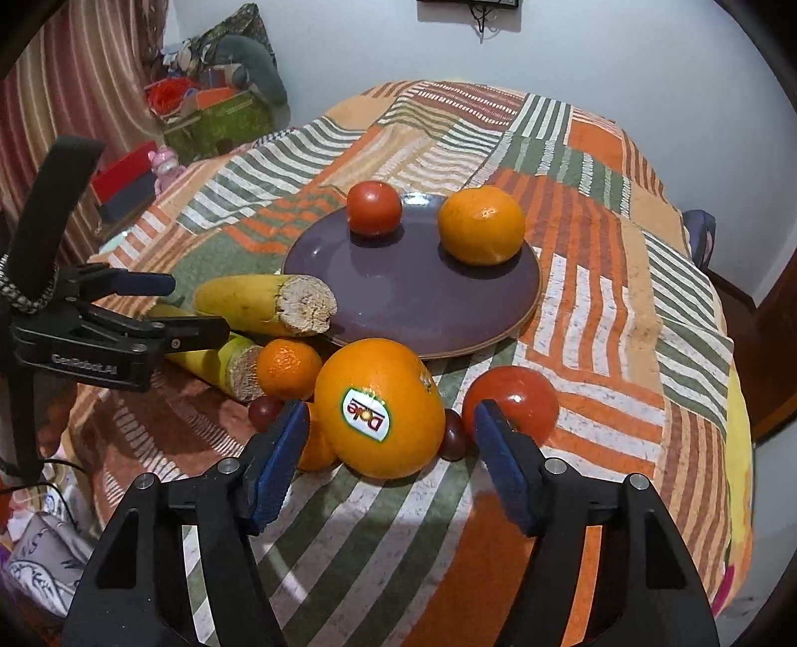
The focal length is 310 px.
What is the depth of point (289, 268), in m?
0.220
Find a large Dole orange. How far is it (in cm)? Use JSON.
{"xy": [380, 408], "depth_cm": 10.4}
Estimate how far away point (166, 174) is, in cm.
67.1
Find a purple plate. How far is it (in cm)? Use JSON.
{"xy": [414, 297], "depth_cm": 21.2}
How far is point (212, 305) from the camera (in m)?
0.170
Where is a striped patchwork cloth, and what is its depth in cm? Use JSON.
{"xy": [622, 297], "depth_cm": 20.4}
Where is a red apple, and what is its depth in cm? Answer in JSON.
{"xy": [373, 206], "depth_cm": 23.0}
